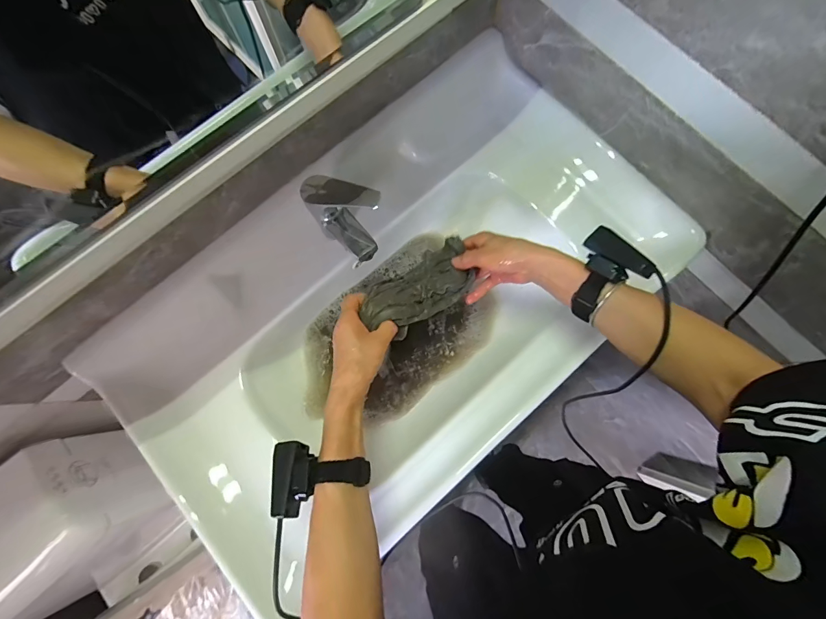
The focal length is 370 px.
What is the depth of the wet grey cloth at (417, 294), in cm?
51.7
